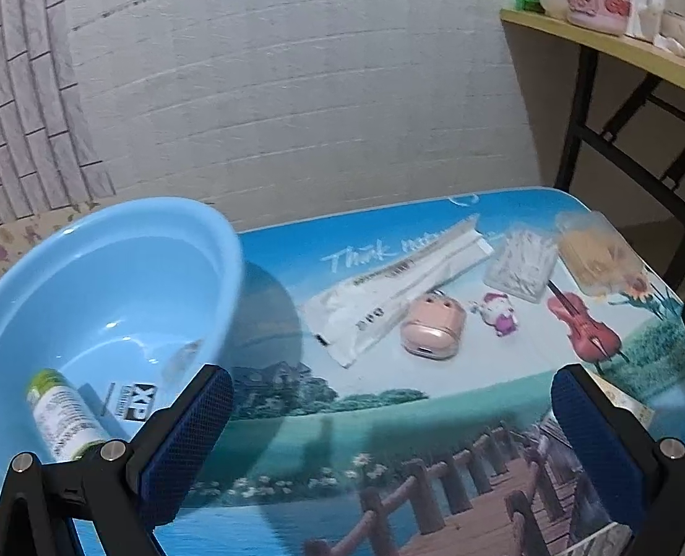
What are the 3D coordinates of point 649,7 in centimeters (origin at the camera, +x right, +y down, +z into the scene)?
(50.2, -46.0, 35.4)

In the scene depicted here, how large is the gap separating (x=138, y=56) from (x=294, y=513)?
79.0 centimetres

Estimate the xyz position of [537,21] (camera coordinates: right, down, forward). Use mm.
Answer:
(329, -453, 490)

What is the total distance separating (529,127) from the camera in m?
0.79

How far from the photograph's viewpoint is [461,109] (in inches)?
29.50

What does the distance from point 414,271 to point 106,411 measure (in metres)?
0.27

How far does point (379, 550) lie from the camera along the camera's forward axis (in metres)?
0.17

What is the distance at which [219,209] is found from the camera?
2.795 feet

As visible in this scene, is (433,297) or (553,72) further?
(553,72)

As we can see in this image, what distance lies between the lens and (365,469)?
204 mm

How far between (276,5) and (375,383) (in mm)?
670

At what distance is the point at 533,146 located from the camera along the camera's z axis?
82.6 centimetres

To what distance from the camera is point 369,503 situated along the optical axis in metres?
0.19

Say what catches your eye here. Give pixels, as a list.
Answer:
- green-capped bottle [62, 417]
- blue basin [10, 333]
- clear packet [180, 358]

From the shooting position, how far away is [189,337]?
0.949ft

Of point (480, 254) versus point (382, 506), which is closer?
point (382, 506)

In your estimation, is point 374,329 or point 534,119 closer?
point 374,329

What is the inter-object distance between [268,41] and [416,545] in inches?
30.08
